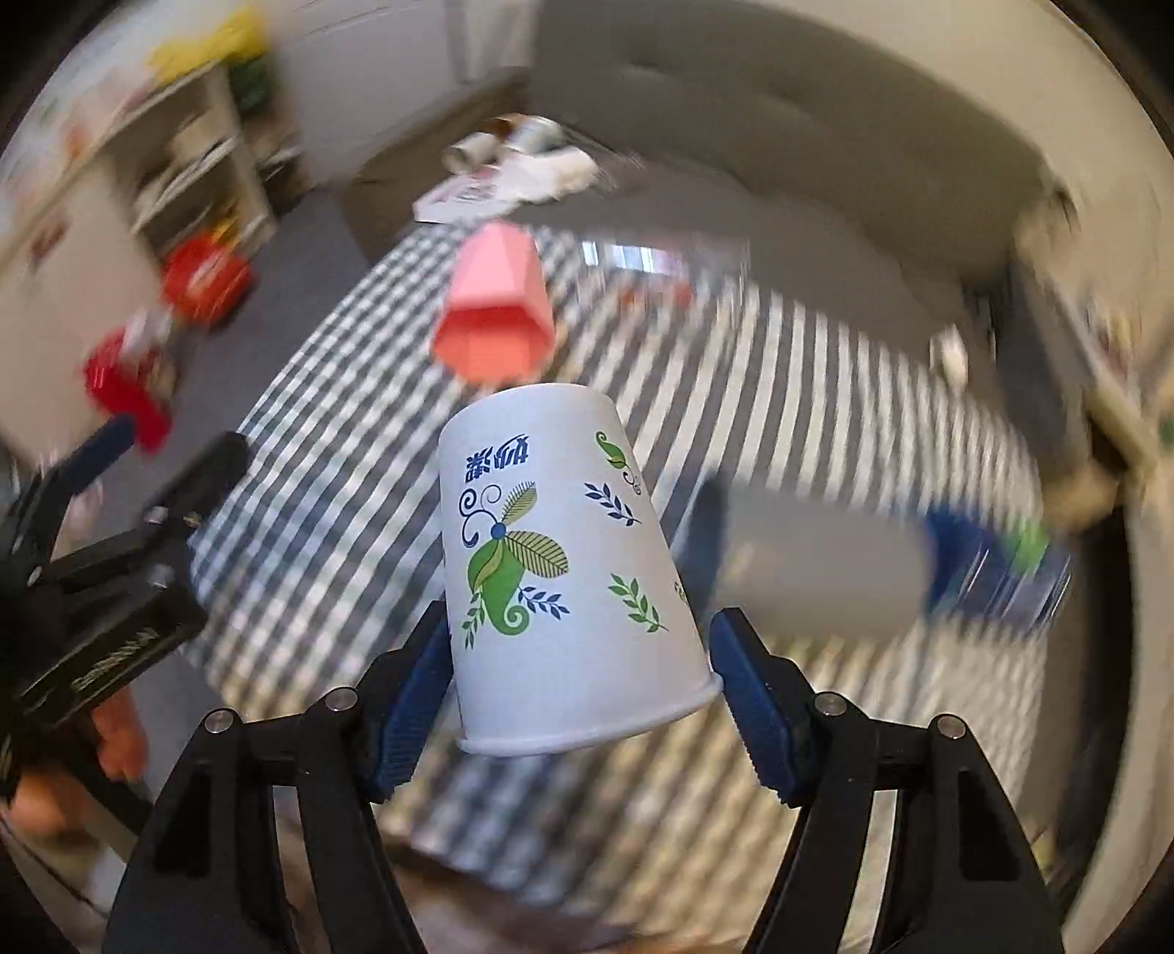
| the white printed paper cup near x=577, y=643 - width | 5.2 centimeters |
